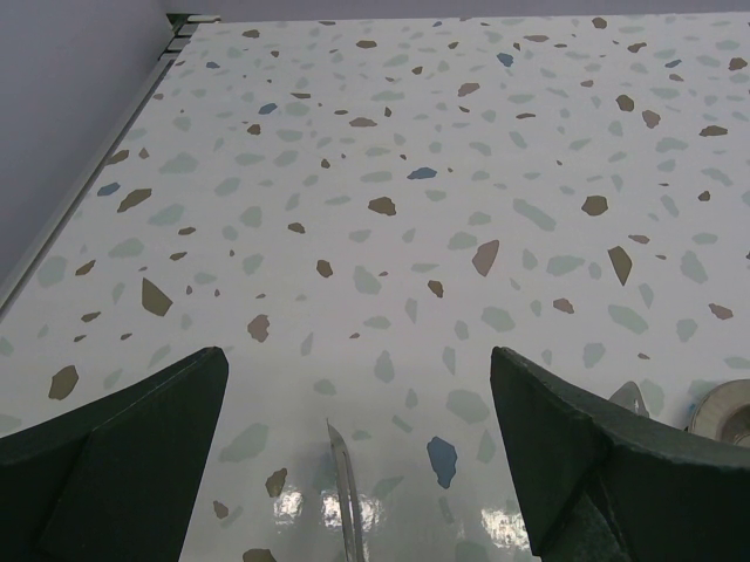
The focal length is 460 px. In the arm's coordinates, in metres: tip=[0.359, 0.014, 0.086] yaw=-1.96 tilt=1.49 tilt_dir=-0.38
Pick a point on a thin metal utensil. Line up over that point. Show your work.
Thin metal utensil: at (345, 477)
Spot straight below the gripper: (379, 437)
Gap right in the picture ≈ -0.015 m
Gap up in the picture ≈ -0.017 m
Picture right, in the arm's axes = (cos(yaw), sin(yaw)) = (cos(-1.96), sin(-1.96)) = (-0.379, -0.925)
Picture up, in the arm's axes = (-sin(yaw), cos(yaw)) = (0.925, -0.379)
Move = gap right * picture right + gap up * picture up = -0.015 * (-0.379, -0.925) + (-0.017) * (0.925, -0.379) = (-0.010, 0.020) m
New position = tip + move = (0.359, 0.014) + (-0.010, 0.020) = (0.349, 0.034) m
Distance to move = sqrt((-0.010)^2 + 0.020^2) = 0.022 m
Lined up before moving (within 0.02 m)? 0.022 >= 0.02, so no
